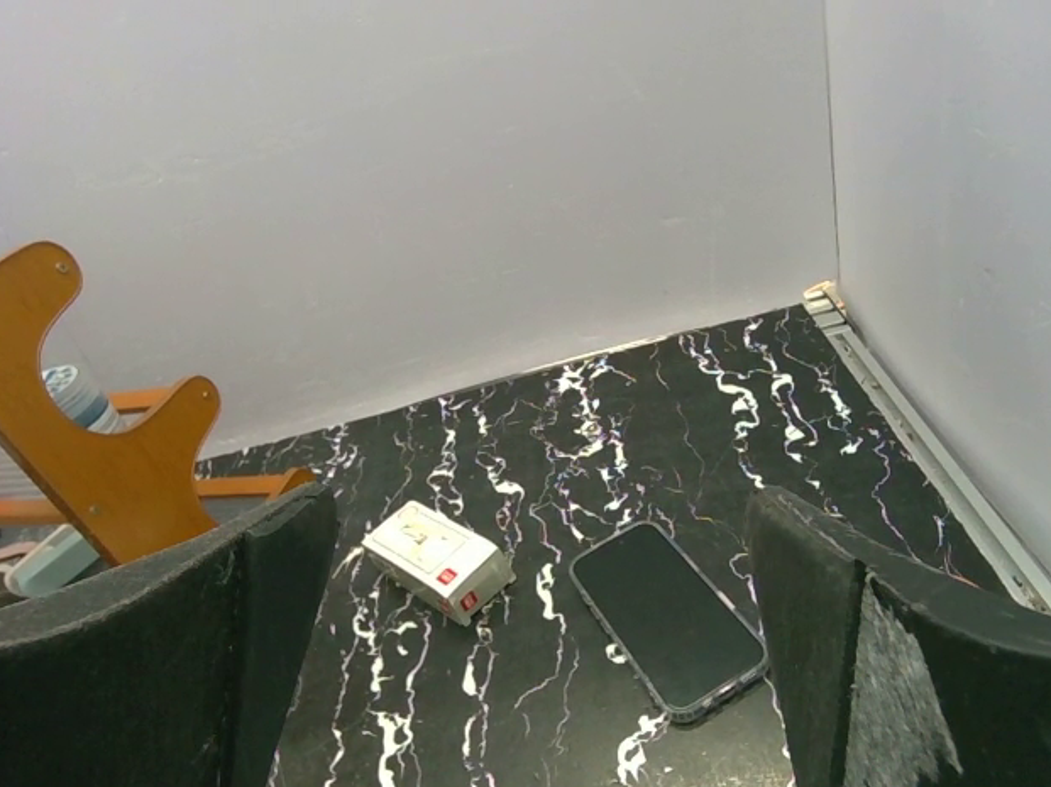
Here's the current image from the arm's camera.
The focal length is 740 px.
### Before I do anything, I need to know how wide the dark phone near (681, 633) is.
7.2 centimeters

